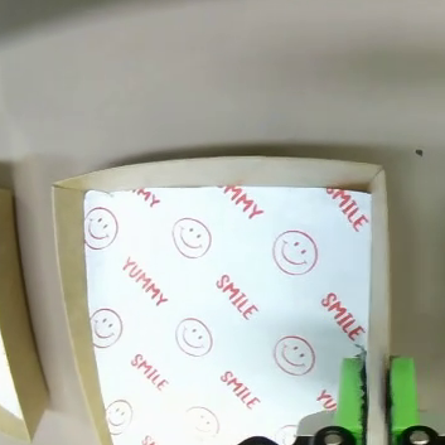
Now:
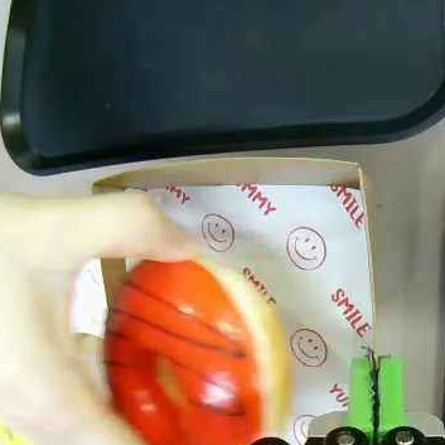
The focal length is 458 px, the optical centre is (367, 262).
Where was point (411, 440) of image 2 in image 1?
on the gripper
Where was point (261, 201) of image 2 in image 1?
moved
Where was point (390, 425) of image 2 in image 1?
on the gripper
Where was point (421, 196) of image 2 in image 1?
out of view
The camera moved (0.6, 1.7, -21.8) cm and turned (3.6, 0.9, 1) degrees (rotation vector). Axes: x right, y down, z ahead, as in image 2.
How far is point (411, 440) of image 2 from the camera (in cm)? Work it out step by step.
Same point in image 1: it moves with the camera, so can't triangulate
Depth ≈ 10.4 cm
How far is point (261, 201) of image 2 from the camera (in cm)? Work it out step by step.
Same point in image 1: it moved, so can't triangulate
Depth ≈ 17.8 cm
